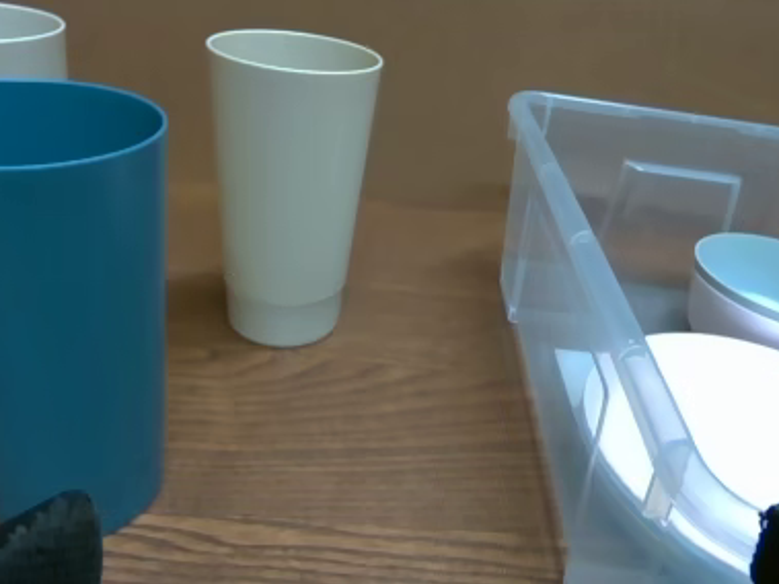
Where is the container at [640, 177] left-right relative to the gripper fingers, and how far in meters?
Best guess: 0.151 m right.
How far to the left or right of where the gripper is pointing is the bowl at [745, 305] in meters?
Looks like 0.189 m right.
Estimate the distance from the camera to the bowl at [745, 305]. (in meters)
0.406 m, roughly.
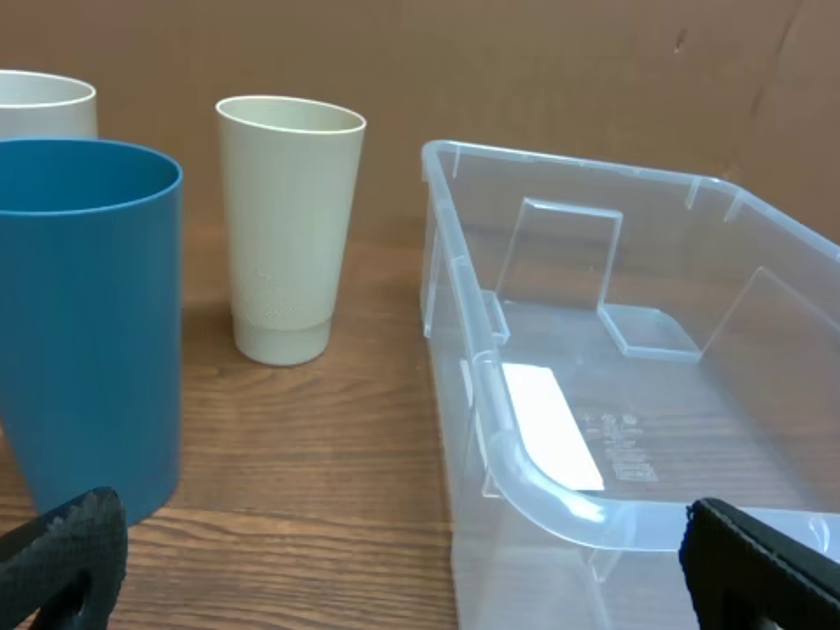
Where is the container at [665, 370] left-right relative to the gripper fingers, and how far in meters?
Best guess: 0.207 m right.
Estimate the distance from the camera to the container at [665, 370]. (in meters)
0.460 m, roughly.
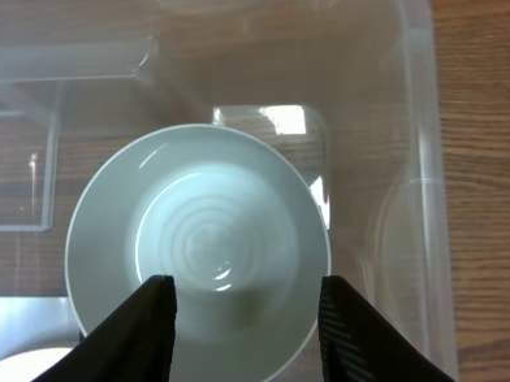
Where is the container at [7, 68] left-right relative to the gripper fingers, and how far in meters?
Best guess: 0.100 m left.
Estimate the distance from the camera to the container. (in meters)
0.179 m, roughly.
